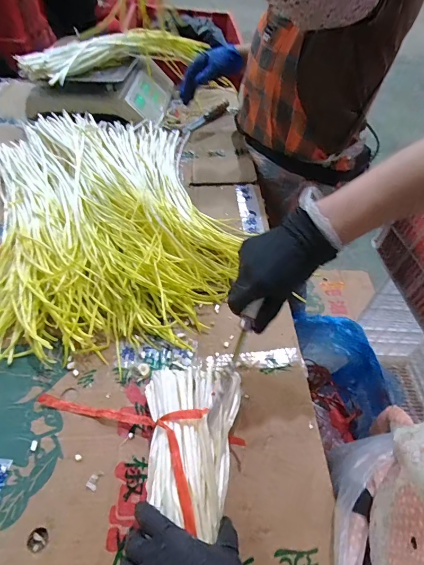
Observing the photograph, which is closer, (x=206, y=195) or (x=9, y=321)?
(x=9, y=321)

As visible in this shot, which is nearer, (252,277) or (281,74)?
(252,277)

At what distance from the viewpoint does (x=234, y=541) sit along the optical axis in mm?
320

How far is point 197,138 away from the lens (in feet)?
2.85

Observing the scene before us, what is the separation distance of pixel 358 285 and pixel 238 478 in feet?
4.93

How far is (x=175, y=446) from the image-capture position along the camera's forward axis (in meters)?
0.34

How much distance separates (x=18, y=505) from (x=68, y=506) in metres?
0.05

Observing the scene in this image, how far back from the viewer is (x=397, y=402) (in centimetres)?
103.9

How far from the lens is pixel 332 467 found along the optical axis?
44.8cm

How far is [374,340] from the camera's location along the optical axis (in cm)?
133.7

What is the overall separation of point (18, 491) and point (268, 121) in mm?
736

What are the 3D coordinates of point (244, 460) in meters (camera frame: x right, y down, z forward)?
(0.037, 0.208, 0.403)

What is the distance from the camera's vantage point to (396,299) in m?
1.14

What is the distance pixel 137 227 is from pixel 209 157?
0.37m

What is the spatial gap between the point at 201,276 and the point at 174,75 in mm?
776

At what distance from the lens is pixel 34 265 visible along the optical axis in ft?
1.64

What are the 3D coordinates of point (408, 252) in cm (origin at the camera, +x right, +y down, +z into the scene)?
(51.3, -7.8, 89.9)

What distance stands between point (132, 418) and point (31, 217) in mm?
379

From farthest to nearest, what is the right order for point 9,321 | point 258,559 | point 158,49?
point 158,49 > point 9,321 > point 258,559

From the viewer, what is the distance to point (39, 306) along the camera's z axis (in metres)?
0.50

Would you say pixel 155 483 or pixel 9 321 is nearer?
pixel 155 483

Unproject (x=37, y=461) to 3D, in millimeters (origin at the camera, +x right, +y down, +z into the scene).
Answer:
(-197, 202, 390)

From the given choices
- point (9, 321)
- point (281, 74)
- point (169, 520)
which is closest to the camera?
point (169, 520)
